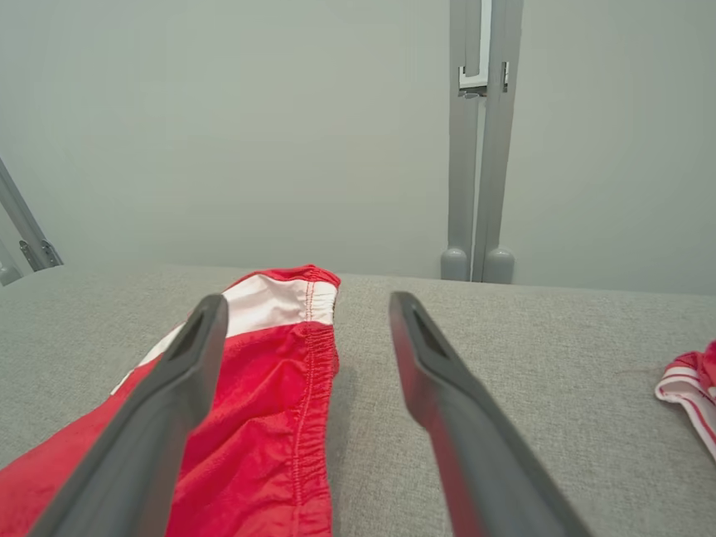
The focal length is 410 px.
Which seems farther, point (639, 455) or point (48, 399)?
point (48, 399)

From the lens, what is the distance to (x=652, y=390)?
10.62 inches

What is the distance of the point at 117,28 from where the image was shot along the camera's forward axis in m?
0.597

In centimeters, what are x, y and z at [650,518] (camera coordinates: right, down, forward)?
(13.5, 11.6, 20.5)

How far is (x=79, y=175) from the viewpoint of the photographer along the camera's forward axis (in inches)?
30.50

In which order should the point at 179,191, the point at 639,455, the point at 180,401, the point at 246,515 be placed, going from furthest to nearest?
the point at 179,191 → the point at 639,455 → the point at 246,515 → the point at 180,401

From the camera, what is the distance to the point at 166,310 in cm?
38.1

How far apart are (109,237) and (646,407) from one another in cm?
94.7

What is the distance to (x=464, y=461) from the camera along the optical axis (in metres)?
0.072

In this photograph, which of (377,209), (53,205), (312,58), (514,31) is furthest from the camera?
(53,205)

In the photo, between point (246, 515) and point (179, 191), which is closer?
point (246, 515)

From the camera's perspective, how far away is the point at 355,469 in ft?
0.756

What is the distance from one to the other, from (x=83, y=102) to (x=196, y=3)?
0.307m

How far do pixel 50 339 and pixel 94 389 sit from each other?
4.52 inches

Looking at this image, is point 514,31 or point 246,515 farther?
point 514,31

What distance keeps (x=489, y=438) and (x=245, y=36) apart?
64.0cm

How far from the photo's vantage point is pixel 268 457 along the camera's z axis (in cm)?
19.6

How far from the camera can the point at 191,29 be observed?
1.896ft

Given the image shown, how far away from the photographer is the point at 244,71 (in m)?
0.596

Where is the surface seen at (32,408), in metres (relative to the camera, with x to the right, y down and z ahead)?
(-0.255, 0.111, 0.283)

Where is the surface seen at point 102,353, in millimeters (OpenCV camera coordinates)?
(-225, 76, 331)

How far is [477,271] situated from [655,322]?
1.188ft

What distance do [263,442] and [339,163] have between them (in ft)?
1.665
